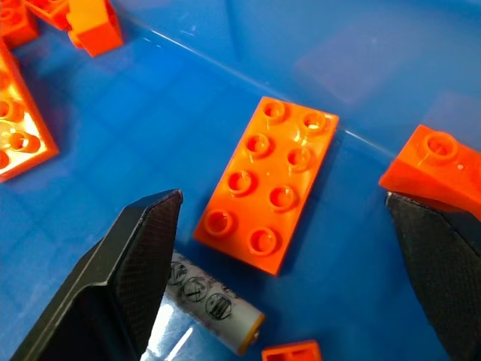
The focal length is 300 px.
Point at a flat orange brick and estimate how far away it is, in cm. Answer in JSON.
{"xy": [270, 185], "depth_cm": 10.3}
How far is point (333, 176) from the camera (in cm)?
11.1
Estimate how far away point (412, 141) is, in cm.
9.4
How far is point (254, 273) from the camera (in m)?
0.102
